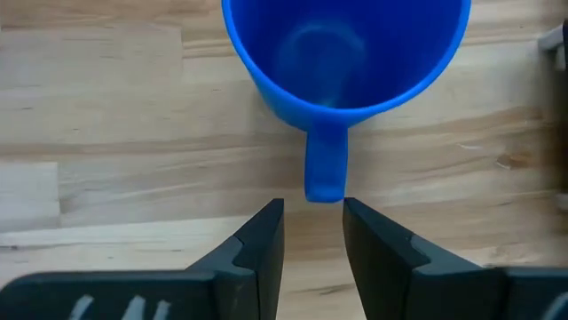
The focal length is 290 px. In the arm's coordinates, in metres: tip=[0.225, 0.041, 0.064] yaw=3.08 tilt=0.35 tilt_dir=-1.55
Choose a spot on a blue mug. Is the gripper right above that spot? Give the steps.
Blue mug: at (342, 57)
Spot straight below the gripper: (316, 205)
Error right in the image ≈ 0.021 m
Error up in the image ≈ 0.086 m
Image right, in the arm's axes = (cos(yaw), sin(yaw)) = (cos(3.08), sin(3.08)) = (-0.998, 0.062)
Image up, in the arm's axes = (-sin(yaw), cos(yaw)) = (-0.062, -0.998)
Move = error right × image right + error up × image up = 0.021 × (-0.998, 0.062) + 0.086 × (-0.062, -0.998) = (-0.026, -0.085) m
Target = tip + move = (0.225, 0.041) + (-0.026, -0.085) = (0.199, -0.044) m
Distance to move = √((-0.026)² + (-0.085)²) = 0.089 m
Lined up (within 0.02 m)? 0.089 ≥ 0.02, so no
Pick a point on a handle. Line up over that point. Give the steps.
Handle: at (326, 146)
Spot straight below the gripper: (316, 205)
Error right in the image ≈ 0.004 m
Error up in the image ≈ 0.025 m
Image right, in the arm's axes = (cos(yaw), sin(yaw)) = (cos(3.08), sin(3.08)) = (-0.998, 0.062)
Image up, in the arm's axes = (-sin(yaw), cos(yaw)) = (-0.062, -0.998)
Move = error right × image right + error up × image up = 0.004 × (-0.998, 0.062) + 0.025 × (-0.062, -0.998) = (-0.006, -0.025) m
Target = tip + move = (0.225, 0.041) + (-0.006, -0.025) = (0.219, 0.016) m
Distance to move = √((-0.006)² + (-0.025)²) = 0.026 m
Lined up before the move (within 0.02 m)? 0.026 ≥ 0.02, so no
